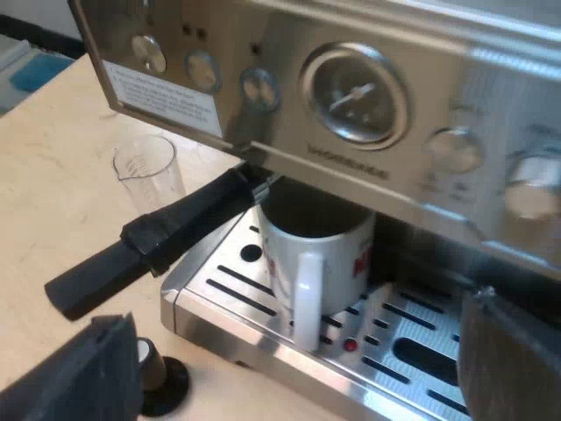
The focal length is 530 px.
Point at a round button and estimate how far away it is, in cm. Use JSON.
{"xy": [457, 153], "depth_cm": 20.2}
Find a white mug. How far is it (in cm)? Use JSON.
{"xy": [334, 272], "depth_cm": 36.6}
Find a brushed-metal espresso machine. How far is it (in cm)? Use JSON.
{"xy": [414, 110], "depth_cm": 19.8}
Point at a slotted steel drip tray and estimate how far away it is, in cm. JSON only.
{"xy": [219, 303], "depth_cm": 42.5}
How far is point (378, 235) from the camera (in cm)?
44.4
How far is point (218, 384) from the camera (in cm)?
43.9
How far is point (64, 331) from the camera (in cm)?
47.9
